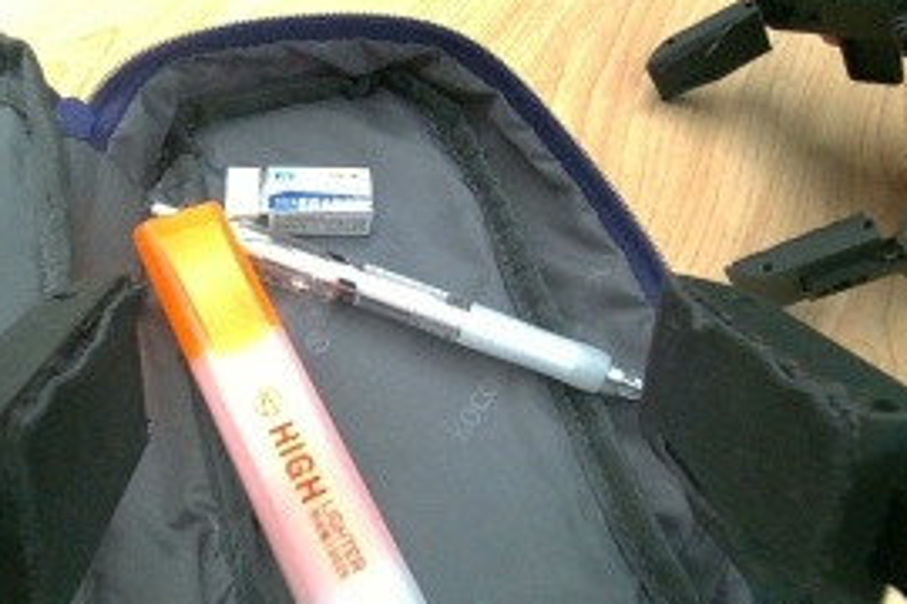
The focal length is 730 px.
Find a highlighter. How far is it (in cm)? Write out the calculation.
Position in the image: (287, 447)
Edges: (235, 466), (330, 423)
Apparent size = √((330 - 235)² + (466 - 423)²) = 104 px
Actual size ≈ 2.4 cm
Depth = focal length × actual size / apparent size = 730 × 2.4 / 104 = 16.8 cm
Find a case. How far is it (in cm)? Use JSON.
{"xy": [478, 484], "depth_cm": 18.4}
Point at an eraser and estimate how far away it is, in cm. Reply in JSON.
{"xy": [300, 196], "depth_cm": 21.3}
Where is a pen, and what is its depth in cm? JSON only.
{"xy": [428, 310], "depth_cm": 19.6}
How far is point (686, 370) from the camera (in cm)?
9.6
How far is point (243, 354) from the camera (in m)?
0.174
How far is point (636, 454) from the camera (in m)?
0.188
